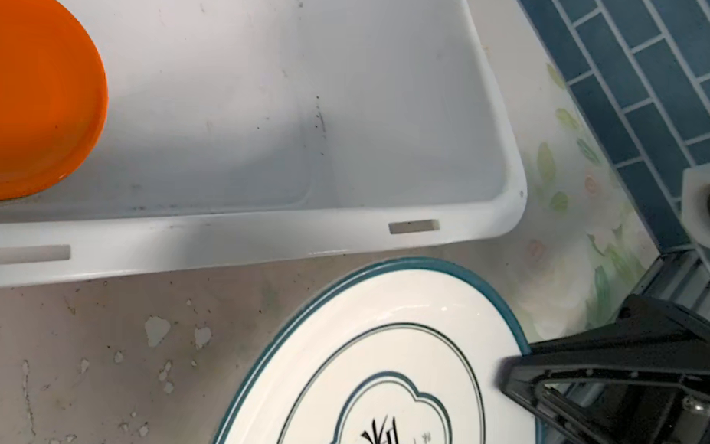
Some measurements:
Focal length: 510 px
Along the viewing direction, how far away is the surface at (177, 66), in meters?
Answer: 0.397 meters
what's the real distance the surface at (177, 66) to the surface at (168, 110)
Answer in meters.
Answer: 0.040 meters
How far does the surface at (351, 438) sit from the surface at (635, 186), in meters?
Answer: 0.748 meters
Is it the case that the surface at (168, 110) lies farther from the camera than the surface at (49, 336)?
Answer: Yep
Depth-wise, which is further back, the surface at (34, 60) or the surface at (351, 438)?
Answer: The surface at (34, 60)
